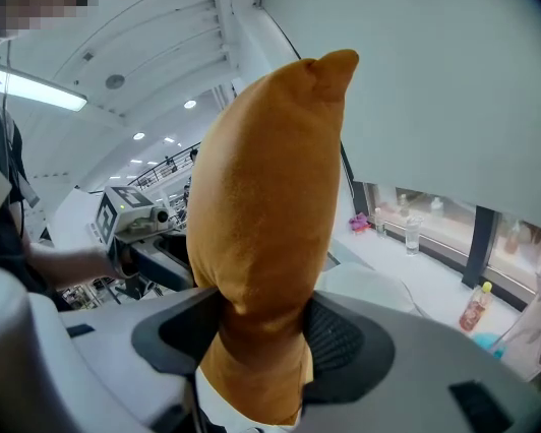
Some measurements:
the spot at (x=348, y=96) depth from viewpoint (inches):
28
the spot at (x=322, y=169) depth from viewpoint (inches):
3
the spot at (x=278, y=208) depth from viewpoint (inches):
3
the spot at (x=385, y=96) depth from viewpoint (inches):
19
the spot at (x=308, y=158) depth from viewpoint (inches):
3
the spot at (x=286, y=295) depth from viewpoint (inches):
3
